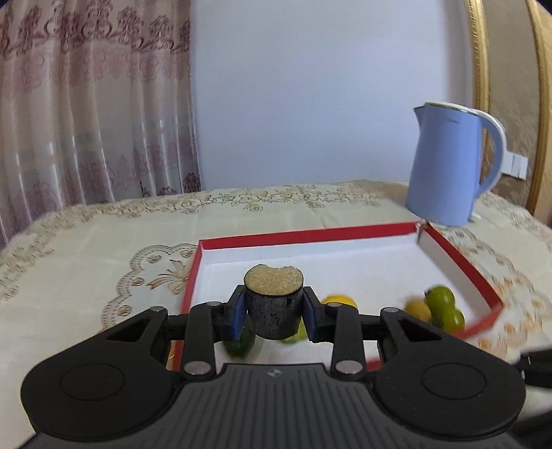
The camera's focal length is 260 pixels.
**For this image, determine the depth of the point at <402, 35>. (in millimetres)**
Looks like 705 mm.

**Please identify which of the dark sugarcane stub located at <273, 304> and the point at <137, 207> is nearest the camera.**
The dark sugarcane stub located at <273, 304>, it seems.

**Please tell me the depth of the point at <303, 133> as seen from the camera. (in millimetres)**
1066 mm.

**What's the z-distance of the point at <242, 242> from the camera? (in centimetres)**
32.0 cm from the camera.

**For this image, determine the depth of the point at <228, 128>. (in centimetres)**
The depth is 115.2 cm.

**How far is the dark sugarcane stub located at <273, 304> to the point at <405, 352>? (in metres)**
Estimated: 0.080 m.

